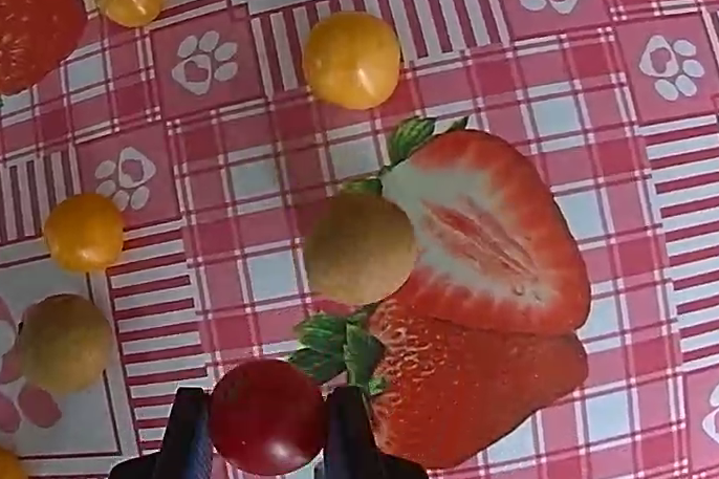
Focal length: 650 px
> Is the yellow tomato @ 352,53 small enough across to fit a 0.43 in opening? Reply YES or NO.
NO
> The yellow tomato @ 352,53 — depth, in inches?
5.8 in
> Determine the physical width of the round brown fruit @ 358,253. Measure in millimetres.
26 mm
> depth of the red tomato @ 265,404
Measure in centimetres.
11.3 cm
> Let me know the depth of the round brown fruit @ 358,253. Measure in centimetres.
15.2 cm
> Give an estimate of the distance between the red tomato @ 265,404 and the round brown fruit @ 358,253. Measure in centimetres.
5.2 cm
